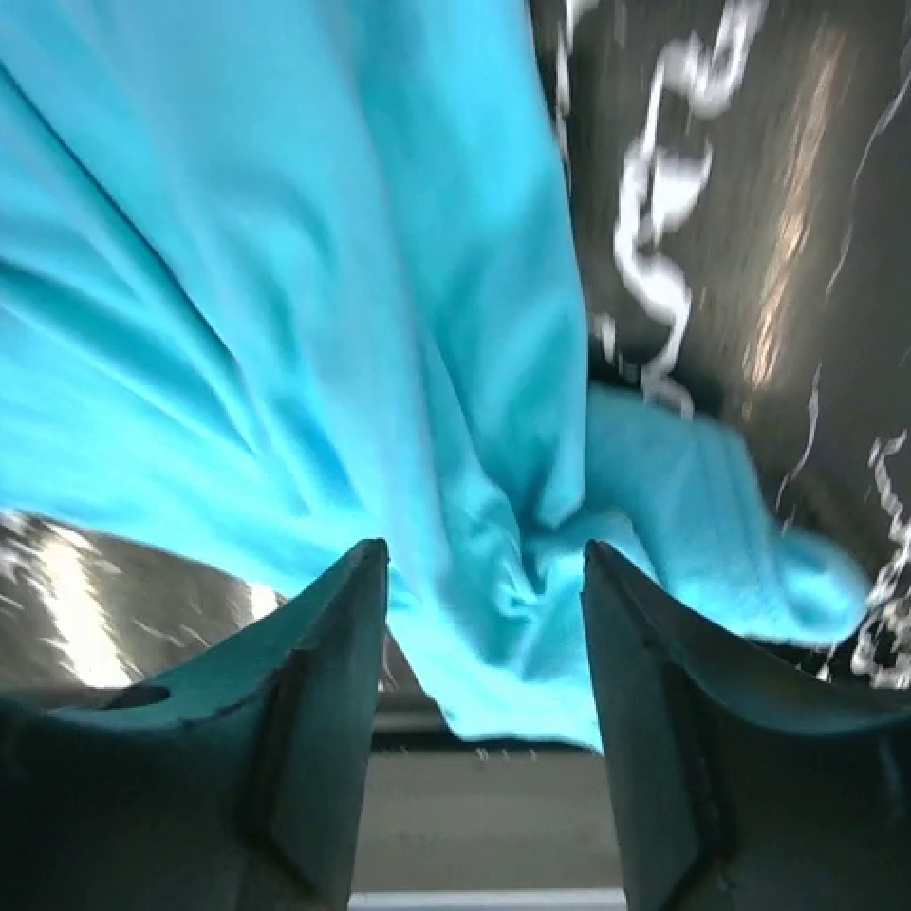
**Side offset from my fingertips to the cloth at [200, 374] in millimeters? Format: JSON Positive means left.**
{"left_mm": 81}

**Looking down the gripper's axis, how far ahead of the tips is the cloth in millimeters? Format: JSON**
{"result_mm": 74}

